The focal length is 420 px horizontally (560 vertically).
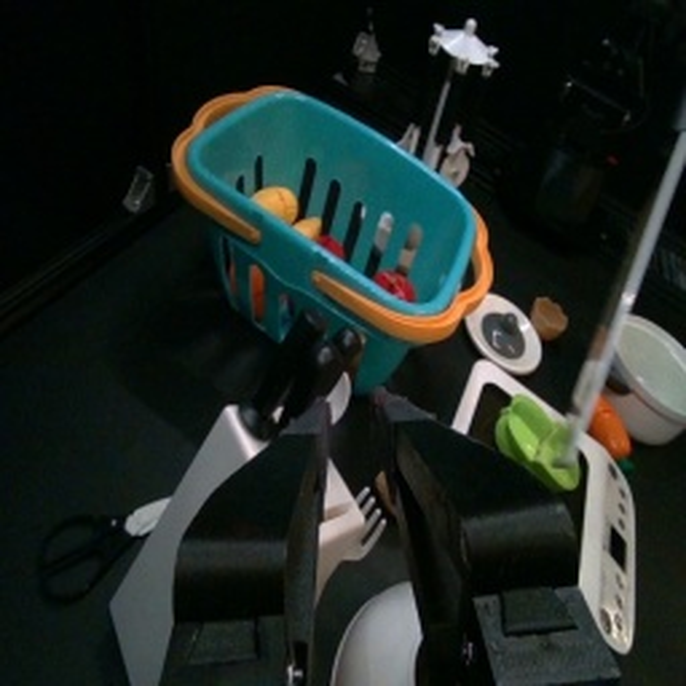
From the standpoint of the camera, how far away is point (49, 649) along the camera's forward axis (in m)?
0.244

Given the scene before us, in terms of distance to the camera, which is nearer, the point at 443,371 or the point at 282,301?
the point at 282,301

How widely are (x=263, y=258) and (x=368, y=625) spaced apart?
0.203 m

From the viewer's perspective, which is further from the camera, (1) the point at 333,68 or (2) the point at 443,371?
(1) the point at 333,68

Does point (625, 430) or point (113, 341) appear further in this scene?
point (625, 430)

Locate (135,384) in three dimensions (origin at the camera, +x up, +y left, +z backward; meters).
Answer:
(-0.024, 0.172, -0.344)

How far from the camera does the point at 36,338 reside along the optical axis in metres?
0.342

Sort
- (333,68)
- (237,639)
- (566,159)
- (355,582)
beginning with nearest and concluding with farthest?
(237,639), (355,582), (566,159), (333,68)

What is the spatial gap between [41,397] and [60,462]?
0.156ft

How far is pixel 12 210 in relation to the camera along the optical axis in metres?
0.324

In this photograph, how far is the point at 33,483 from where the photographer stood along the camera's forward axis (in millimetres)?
287

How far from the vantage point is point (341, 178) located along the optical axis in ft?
1.445

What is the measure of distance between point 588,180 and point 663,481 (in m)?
0.321

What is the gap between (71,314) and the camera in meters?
0.362

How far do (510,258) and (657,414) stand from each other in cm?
22.6

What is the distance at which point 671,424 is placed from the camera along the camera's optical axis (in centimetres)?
42.0

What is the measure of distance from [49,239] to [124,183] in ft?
0.274

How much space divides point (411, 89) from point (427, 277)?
50.3 centimetres

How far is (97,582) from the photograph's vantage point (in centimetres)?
26.6

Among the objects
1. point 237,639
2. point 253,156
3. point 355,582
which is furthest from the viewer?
point 253,156

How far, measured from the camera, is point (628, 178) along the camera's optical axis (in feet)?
2.339

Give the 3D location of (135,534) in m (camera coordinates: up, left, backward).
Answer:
(-0.096, 0.142, -0.284)

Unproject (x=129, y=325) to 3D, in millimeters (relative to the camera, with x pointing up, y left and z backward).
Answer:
(14, 190, -371)
